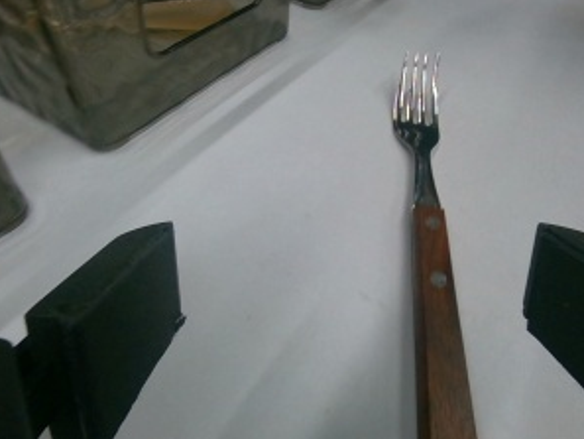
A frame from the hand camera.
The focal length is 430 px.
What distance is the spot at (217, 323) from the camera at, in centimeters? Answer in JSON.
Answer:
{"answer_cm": 14.7}
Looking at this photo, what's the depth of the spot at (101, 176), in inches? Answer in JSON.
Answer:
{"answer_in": 7.4}
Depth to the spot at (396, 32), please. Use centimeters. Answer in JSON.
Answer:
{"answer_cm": 28.9}
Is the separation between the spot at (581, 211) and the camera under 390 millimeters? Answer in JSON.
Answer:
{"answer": true}
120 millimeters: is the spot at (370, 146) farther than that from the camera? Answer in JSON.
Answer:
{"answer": true}
